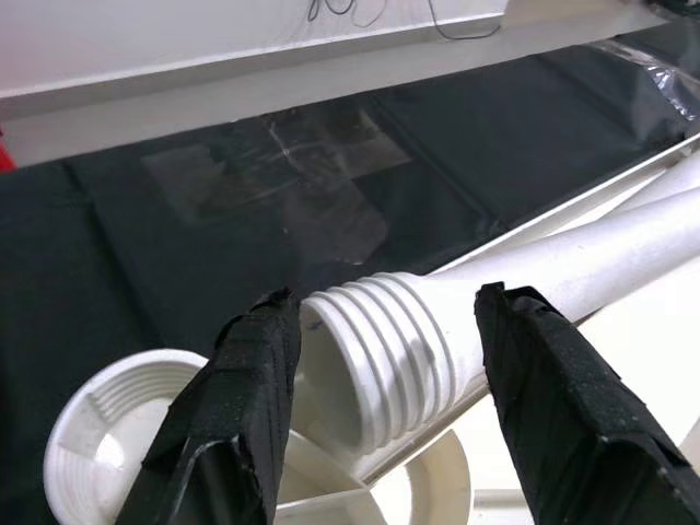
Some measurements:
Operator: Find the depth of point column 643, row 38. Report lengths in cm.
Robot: 49 cm or so.
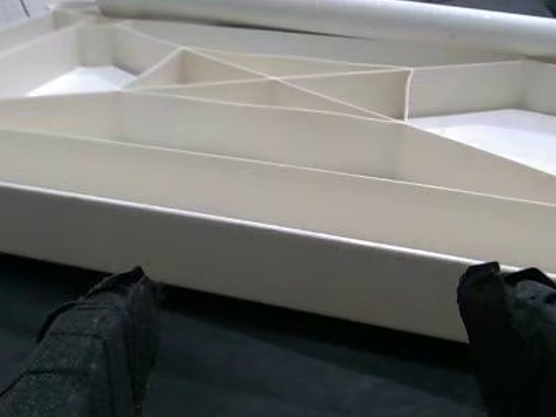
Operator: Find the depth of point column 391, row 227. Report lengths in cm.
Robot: 18 cm or so.
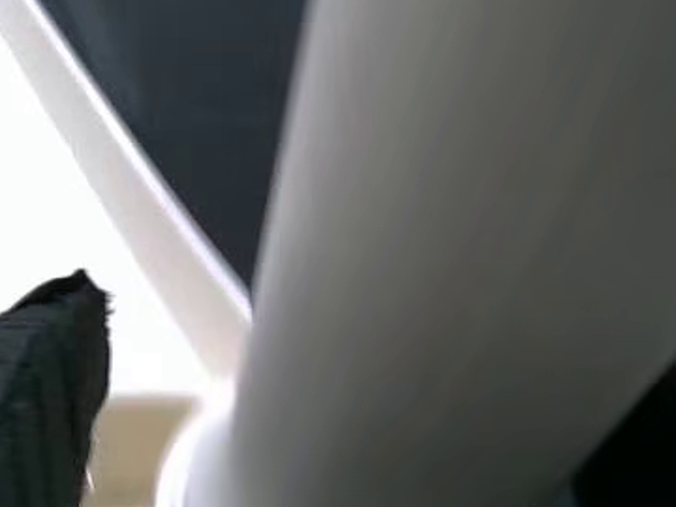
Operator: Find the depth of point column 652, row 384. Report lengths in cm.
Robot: 8 cm or so.
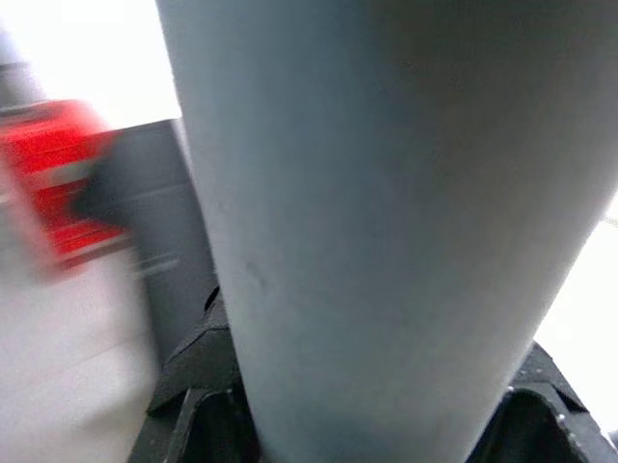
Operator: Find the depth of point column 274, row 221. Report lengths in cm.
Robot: 4 cm or so.
